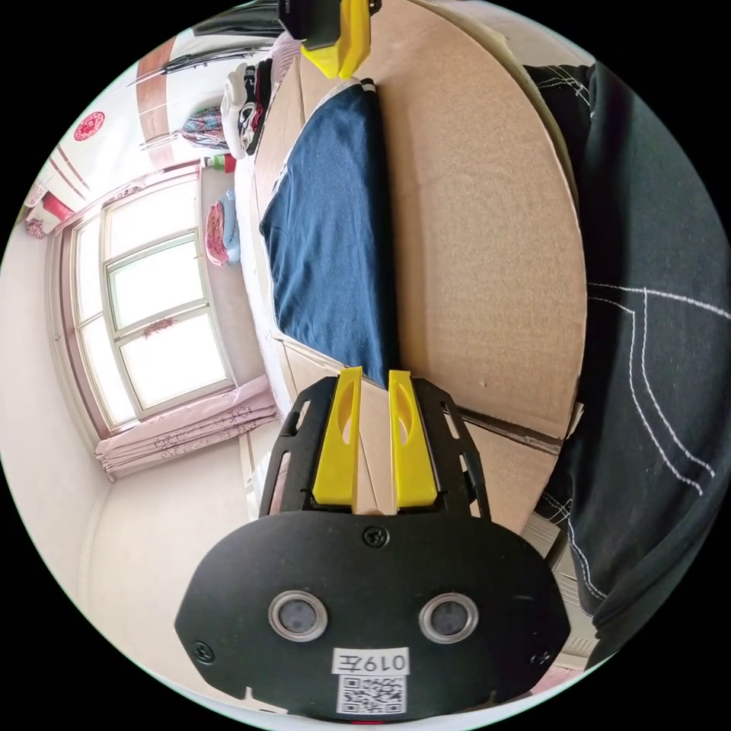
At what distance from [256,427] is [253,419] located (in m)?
0.138

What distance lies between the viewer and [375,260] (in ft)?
0.617

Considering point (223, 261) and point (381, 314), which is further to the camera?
point (223, 261)

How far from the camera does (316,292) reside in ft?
1.026

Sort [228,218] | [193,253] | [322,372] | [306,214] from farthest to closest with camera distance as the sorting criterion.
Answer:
1. [193,253]
2. [228,218]
3. [322,372]
4. [306,214]

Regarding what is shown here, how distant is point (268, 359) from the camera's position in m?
1.971

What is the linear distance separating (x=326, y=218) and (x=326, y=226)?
11 mm

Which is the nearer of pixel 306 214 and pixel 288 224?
pixel 306 214

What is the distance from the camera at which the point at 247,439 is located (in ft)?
8.549

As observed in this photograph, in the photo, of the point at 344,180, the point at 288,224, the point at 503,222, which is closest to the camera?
the point at 503,222

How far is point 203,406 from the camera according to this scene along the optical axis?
7.851ft

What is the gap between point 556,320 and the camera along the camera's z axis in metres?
0.107

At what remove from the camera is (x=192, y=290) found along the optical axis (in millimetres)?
2158

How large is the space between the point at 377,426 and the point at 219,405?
2.995 meters

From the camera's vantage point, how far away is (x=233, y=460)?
231.4 cm

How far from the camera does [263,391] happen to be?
2775 mm

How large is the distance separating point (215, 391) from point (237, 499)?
5.235ft

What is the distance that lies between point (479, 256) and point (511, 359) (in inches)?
3.27

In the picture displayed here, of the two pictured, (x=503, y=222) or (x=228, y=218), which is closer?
(x=503, y=222)

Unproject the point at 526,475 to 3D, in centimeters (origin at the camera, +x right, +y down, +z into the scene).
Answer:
(14.3, 9.5, 15.0)

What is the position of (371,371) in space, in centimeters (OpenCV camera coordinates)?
(0.4, 0.1, 25.4)

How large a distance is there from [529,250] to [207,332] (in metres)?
3.333

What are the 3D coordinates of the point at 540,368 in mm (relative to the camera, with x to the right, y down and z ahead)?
(125, -2, 127)
